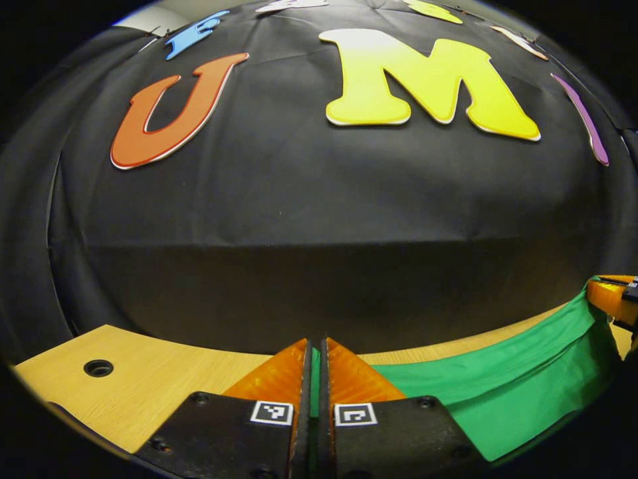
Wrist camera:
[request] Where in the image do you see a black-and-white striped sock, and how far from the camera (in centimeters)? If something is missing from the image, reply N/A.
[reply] N/A
[request] Do you have the black booth wall in sight? Reply YES or NO.
[reply] YES
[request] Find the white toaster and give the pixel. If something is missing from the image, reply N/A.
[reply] N/A
